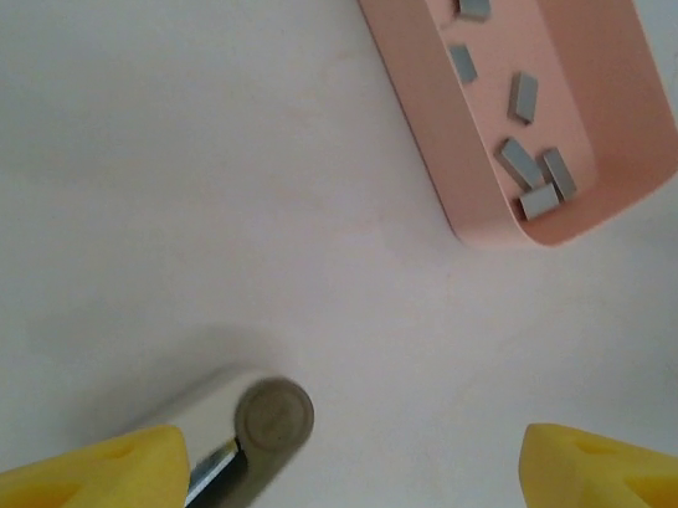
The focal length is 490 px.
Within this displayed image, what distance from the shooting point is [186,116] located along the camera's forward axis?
0.596ft

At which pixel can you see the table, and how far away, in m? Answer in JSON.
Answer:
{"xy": [135, 157], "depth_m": 0.172}

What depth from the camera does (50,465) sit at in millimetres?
74

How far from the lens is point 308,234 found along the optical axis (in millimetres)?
196

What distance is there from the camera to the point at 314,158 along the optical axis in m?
0.202

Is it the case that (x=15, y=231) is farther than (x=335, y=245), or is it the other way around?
(x=335, y=245)

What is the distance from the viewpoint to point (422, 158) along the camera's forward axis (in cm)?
22.5

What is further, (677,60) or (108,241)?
(677,60)

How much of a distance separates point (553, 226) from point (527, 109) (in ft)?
0.217

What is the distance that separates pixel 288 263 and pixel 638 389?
8.59 inches

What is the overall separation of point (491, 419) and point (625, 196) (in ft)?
0.410

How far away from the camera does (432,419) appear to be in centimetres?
20.9

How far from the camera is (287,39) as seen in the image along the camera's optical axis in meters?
0.204

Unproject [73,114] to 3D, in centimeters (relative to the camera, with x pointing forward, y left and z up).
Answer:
(16.5, 8.9, 4.7)

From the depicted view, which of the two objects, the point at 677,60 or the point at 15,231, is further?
the point at 677,60

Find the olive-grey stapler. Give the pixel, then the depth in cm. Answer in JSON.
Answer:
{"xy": [252, 436], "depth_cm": 14.9}

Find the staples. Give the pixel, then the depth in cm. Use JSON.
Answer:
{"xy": [519, 159], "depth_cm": 24.3}

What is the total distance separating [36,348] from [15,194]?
1.93 inches

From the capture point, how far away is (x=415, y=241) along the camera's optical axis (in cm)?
21.8

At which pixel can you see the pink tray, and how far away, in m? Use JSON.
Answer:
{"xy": [435, 144], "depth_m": 0.210}

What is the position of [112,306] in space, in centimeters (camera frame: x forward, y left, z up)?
(16.2, 7.5, -1.7)
